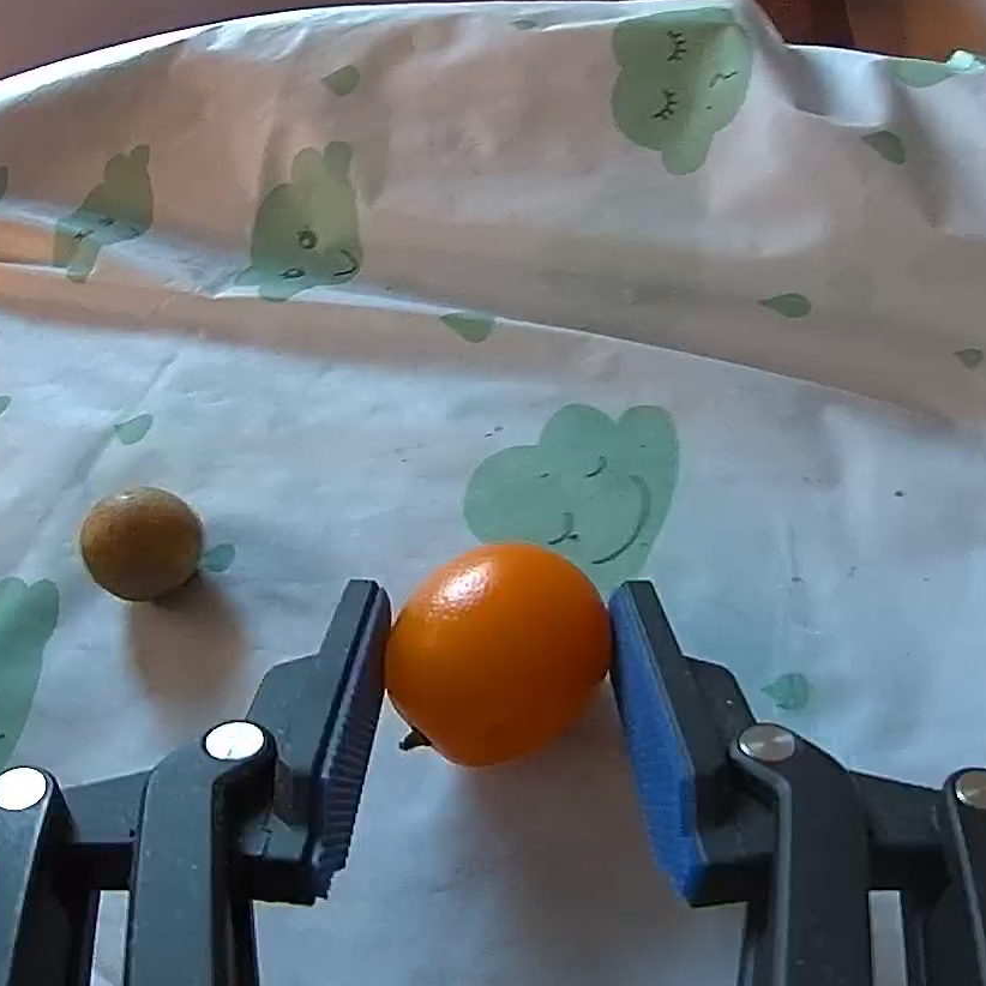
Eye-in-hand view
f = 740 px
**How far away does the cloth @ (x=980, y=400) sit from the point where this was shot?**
16.3 cm

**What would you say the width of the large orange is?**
3.6 cm

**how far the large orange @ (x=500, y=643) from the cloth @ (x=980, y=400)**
14.5 cm

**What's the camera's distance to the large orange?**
10.5 cm

